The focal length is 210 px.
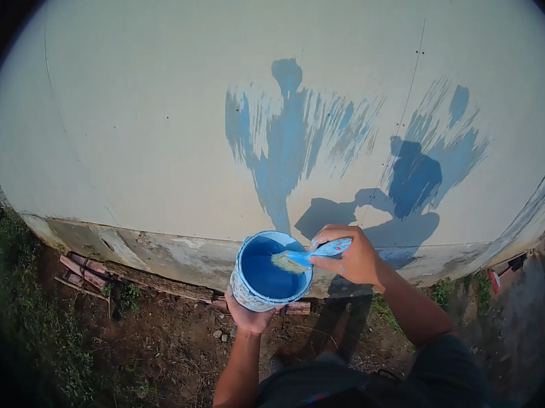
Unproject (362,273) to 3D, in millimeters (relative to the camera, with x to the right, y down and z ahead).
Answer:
(144, 113, 301)

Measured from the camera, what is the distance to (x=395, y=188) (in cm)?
62.6

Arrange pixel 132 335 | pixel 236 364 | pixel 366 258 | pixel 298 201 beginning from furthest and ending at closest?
pixel 132 335, pixel 298 201, pixel 236 364, pixel 366 258

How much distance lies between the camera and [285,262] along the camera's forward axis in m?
0.41

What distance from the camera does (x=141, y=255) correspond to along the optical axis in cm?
118.3

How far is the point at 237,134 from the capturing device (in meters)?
0.55

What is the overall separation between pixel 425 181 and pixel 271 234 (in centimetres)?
56.8

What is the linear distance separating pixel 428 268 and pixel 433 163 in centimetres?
90.6

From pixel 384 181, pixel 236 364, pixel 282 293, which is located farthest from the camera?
pixel 384 181

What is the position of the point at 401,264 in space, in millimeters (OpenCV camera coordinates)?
(710, 333, 967)

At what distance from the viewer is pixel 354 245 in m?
0.31

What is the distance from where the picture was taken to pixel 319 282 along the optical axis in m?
1.19

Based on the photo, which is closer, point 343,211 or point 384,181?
point 384,181

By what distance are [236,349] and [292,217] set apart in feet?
1.63

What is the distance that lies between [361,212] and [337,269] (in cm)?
47.1

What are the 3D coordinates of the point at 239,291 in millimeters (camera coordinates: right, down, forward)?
(-74, 191, 425)

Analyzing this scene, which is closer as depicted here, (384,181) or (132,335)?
(384,181)

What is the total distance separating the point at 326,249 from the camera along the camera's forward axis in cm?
32.5

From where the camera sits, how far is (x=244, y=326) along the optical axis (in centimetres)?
44.5

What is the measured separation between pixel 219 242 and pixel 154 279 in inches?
35.66

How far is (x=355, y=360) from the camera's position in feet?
3.50

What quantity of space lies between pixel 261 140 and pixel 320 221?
38.5 centimetres
